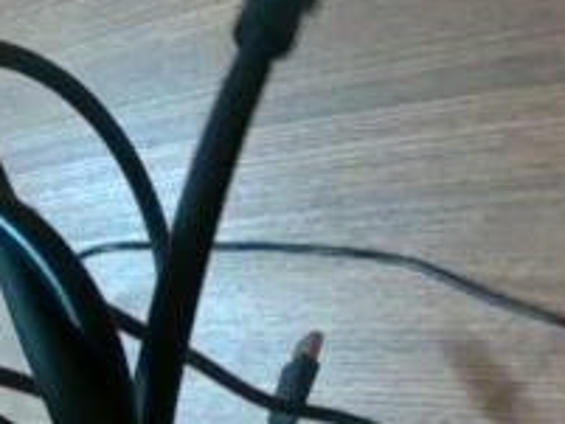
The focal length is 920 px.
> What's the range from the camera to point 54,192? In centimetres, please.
Estimated at 47.4 cm.
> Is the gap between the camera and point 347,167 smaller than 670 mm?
Yes.
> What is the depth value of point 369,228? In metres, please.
Its depth is about 0.388 m.
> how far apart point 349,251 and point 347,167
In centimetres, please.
Roughly 3.6 cm.
